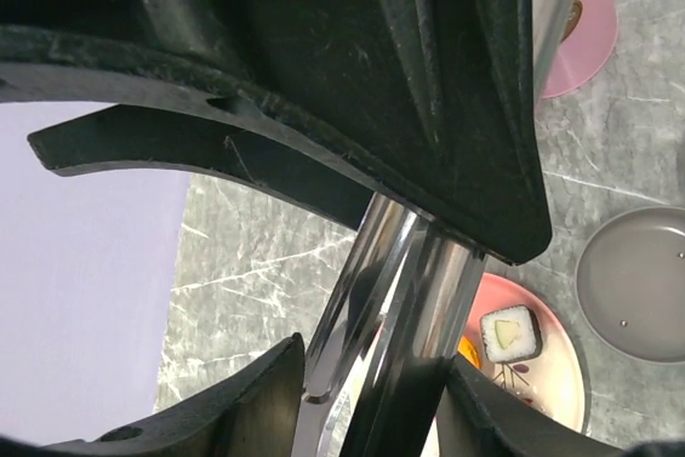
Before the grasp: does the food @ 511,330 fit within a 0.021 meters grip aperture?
no
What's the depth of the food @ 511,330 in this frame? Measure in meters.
approximately 0.369 meters
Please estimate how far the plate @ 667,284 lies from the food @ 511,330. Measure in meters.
approximately 0.116 meters
